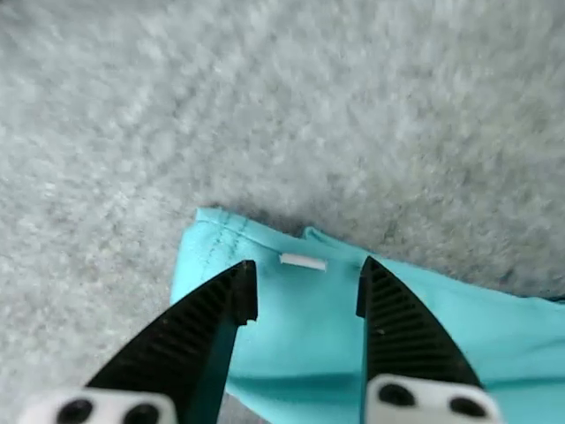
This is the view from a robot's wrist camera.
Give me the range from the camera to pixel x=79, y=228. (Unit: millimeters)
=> 152
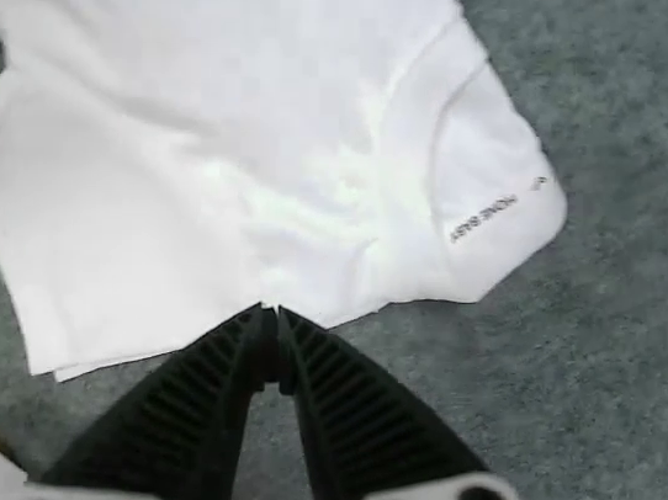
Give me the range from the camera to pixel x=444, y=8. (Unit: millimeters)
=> 203
